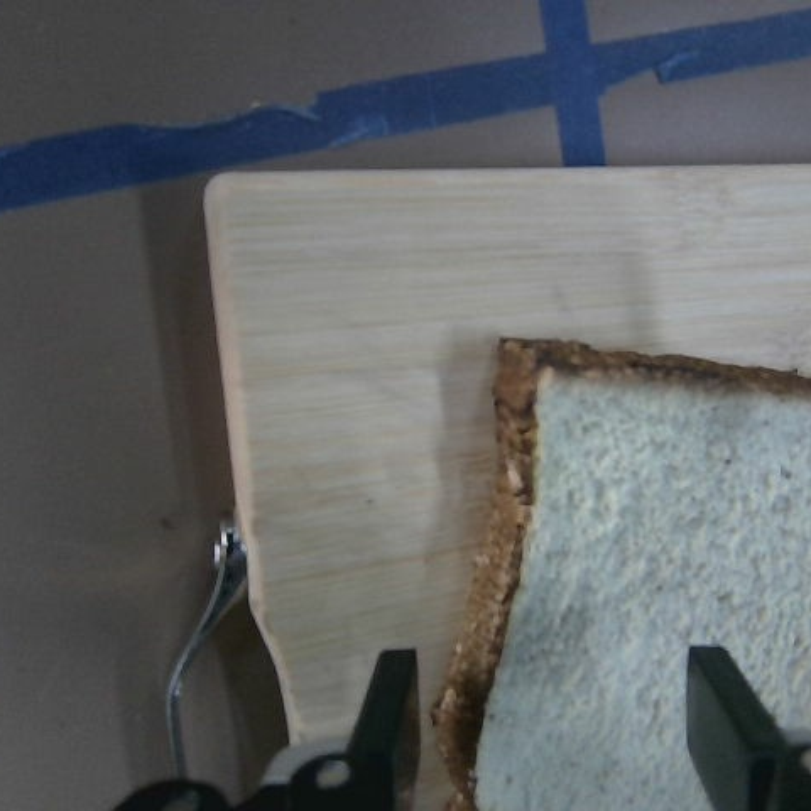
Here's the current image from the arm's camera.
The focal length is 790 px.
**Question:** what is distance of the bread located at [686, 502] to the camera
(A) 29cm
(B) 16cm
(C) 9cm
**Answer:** B

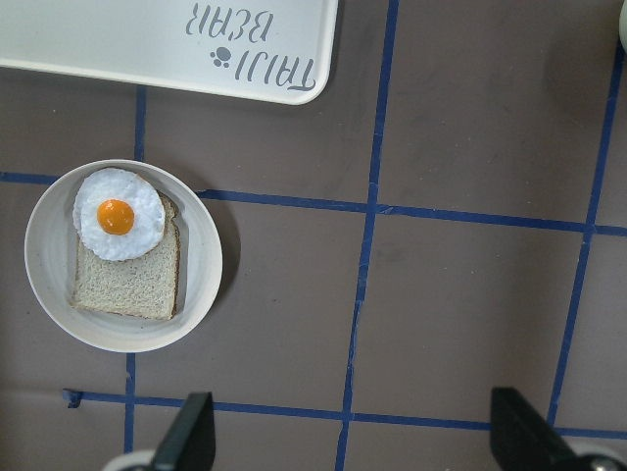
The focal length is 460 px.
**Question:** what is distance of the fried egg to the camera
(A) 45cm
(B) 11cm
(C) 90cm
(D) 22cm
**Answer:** A

